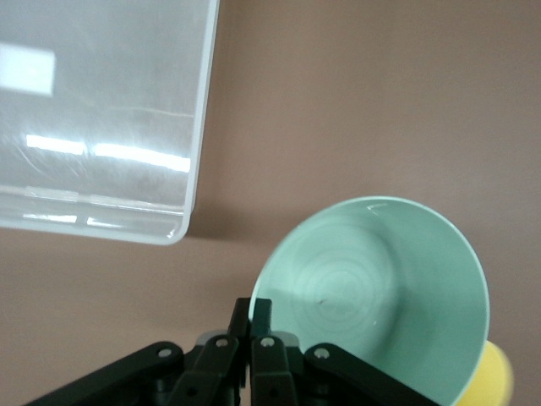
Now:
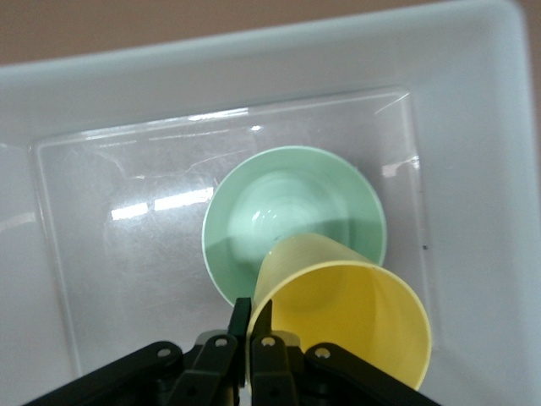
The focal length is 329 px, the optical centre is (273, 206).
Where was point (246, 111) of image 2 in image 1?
out of view
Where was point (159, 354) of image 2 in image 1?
on the gripper
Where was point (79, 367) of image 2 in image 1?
out of view
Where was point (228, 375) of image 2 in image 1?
on the gripper
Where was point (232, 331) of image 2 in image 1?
on the gripper
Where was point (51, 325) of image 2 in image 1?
out of view
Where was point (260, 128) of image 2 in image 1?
out of view
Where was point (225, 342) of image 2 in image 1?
on the gripper
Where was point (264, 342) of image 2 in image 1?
on the gripper
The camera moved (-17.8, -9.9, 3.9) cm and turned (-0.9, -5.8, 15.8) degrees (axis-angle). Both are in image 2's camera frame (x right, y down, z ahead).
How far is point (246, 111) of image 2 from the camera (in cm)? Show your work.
In image 1: out of view, so can't triangulate
Depth by eye ≈ 25.3 cm
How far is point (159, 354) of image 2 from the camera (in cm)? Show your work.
In image 1: it moves with the camera, so can't triangulate
Depth by eye ≈ 10.8 cm
